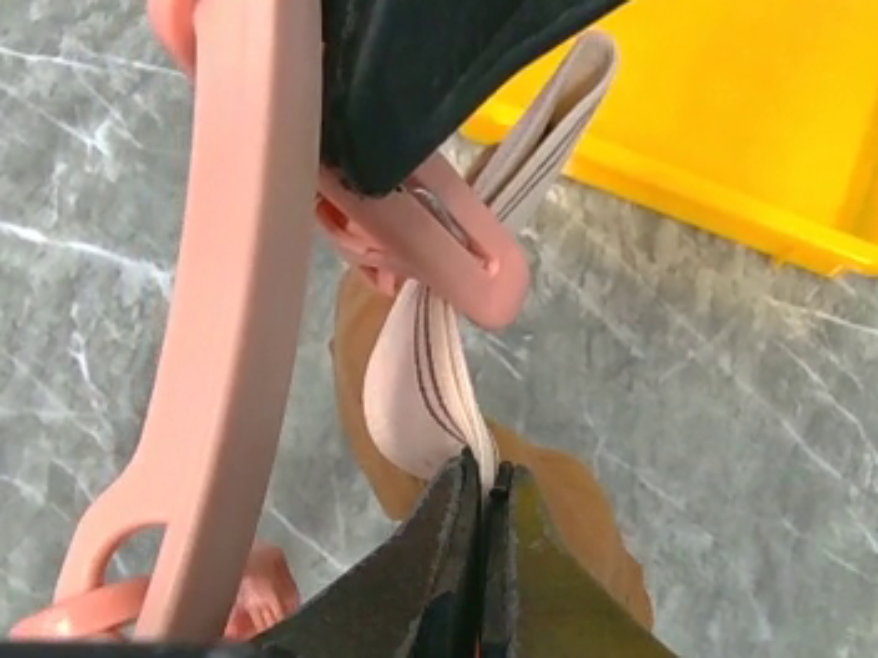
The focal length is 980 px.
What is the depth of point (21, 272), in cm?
49.8
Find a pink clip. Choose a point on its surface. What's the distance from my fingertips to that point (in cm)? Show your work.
Where the fingertips would meet: at (494, 486), depth ~ 14.9 cm
Pink clip: at (427, 233), depth ~ 13.1 cm
Forward = object depth - fingertip depth = 13.1 - 14.9 = -1.8 cm
Right of the fingertips ~ -0.8 cm
Down from the fingertips ~ -3.6 cm
Straight-line distance = sqrt(forward**2 + right**2 + down**2) = sqrt((-1.8)**2 + (-0.8)**2 + (-3.6)**2) = 4.1 cm
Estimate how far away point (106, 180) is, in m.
0.512
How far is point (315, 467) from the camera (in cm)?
48.1
